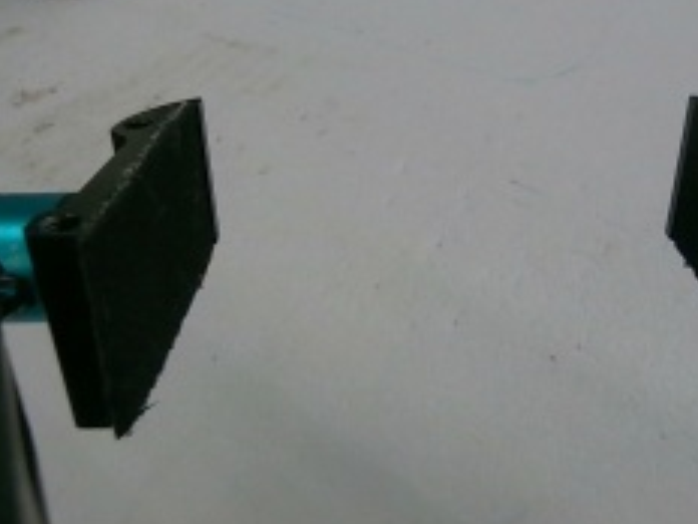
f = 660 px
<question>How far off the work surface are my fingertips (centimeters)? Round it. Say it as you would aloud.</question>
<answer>Nine centimetres.</answer>
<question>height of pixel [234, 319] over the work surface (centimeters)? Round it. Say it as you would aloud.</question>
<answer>Zero centimetres.</answer>
